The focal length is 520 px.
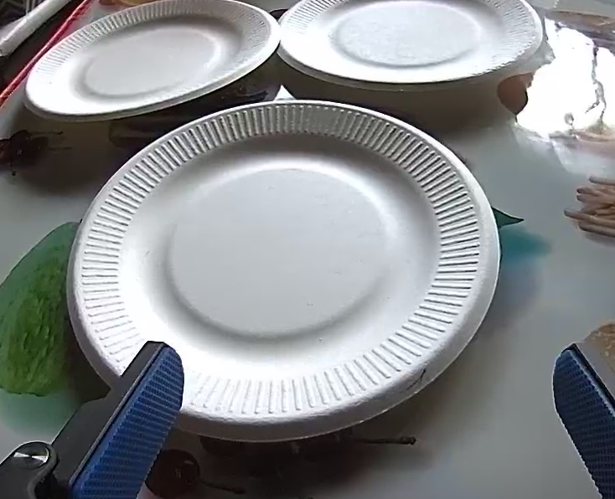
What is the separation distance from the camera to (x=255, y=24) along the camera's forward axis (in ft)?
1.072

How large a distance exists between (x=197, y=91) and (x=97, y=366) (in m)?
0.155

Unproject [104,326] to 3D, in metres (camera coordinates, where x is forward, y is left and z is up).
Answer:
(0.181, 0.076, -0.029)

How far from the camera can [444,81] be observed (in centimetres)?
25.4

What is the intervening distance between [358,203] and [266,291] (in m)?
0.059

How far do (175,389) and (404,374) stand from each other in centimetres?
7.5

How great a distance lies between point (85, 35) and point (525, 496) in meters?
0.395

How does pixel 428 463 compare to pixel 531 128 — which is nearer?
pixel 428 463

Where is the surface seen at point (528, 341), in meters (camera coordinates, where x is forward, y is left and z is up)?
(0.174, -0.080, -0.035)

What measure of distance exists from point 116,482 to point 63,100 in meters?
0.269

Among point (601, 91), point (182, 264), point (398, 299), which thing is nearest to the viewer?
point (398, 299)

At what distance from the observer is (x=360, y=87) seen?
0.263 metres

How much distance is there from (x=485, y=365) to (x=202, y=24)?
1.005 ft

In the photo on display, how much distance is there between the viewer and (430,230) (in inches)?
8.13

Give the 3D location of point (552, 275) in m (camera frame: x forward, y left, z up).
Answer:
(0.192, -0.099, -0.012)

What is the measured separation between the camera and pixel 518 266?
0.196 meters

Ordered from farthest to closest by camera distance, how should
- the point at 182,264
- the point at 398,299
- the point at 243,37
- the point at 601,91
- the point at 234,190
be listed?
1. the point at 243,37
2. the point at 601,91
3. the point at 234,190
4. the point at 182,264
5. the point at 398,299

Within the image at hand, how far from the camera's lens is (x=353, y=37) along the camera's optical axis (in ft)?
1.046

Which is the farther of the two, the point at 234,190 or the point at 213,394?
the point at 234,190

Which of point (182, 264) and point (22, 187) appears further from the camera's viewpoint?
point (22, 187)

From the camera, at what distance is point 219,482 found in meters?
0.153

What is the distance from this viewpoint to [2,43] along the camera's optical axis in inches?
16.44

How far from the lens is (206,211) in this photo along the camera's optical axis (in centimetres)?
22.9
